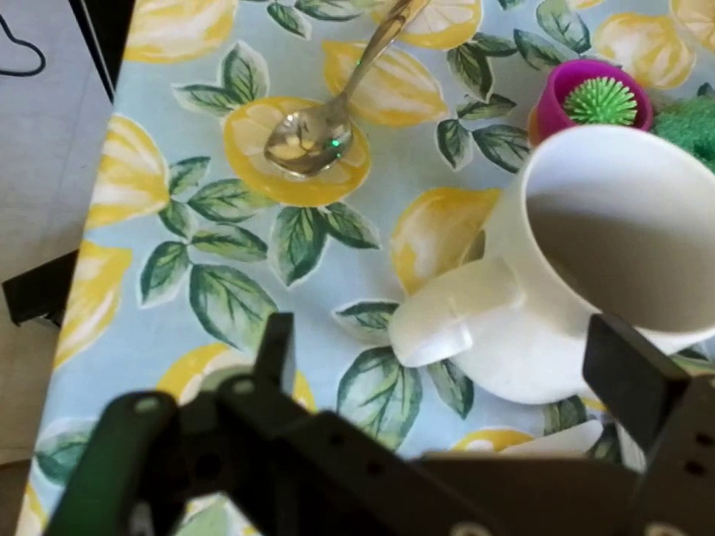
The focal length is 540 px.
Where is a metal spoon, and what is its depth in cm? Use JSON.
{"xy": [312, 138], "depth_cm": 27.4}
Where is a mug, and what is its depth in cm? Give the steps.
Pixel: (517, 358)
Opposite edges: (497, 396), (698, 161)
Span in pixels = √((698 − 497)² + (396 − 161)²) = 309 px
Physical span ≈ 12.0 cm
Depth = focal length × physical span / span in pixels = 540 × 12.0 / 309 = 21.0 cm
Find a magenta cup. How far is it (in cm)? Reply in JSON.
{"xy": [553, 104], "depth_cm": 29.2}
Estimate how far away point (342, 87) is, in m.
0.318
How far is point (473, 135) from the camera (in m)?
0.317
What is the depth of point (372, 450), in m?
0.088
